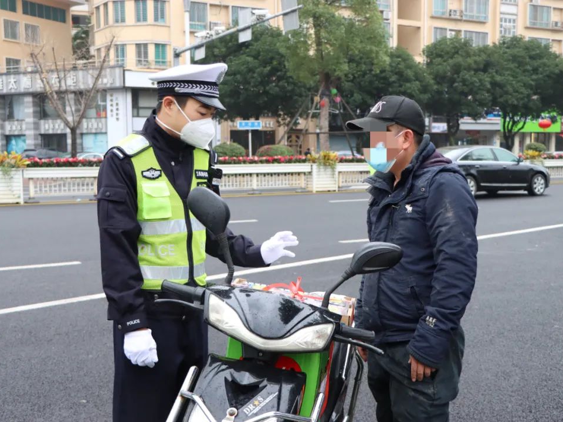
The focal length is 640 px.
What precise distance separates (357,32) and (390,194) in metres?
29.8

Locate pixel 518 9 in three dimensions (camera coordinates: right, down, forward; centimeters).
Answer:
(2126, -1815, 5815)

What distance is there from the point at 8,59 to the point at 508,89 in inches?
1483

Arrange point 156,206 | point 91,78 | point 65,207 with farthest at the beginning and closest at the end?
point 91,78
point 65,207
point 156,206

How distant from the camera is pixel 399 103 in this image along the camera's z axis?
101 inches

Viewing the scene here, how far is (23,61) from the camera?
48370 mm

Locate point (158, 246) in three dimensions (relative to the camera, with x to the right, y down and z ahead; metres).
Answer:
(-0.49, 0.14, 2.58)

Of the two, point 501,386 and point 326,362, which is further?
point 501,386

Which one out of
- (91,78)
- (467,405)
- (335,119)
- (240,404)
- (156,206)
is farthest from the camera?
(335,119)

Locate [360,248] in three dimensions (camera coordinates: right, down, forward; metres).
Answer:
(0.27, 0.12, 2.16)

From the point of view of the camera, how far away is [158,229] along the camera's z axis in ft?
8.42

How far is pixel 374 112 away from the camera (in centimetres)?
261

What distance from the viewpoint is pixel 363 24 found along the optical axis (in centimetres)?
3160

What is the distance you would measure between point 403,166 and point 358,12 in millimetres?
30161

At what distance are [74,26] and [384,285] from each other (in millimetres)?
64163

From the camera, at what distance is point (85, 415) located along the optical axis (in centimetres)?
379

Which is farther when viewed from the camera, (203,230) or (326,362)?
(203,230)

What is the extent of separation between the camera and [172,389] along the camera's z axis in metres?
2.61

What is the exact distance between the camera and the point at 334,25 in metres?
30.3

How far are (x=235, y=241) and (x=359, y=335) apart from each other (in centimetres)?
101

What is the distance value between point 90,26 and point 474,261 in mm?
51293

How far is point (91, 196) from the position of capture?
18.1 m

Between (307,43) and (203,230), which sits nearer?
(203,230)
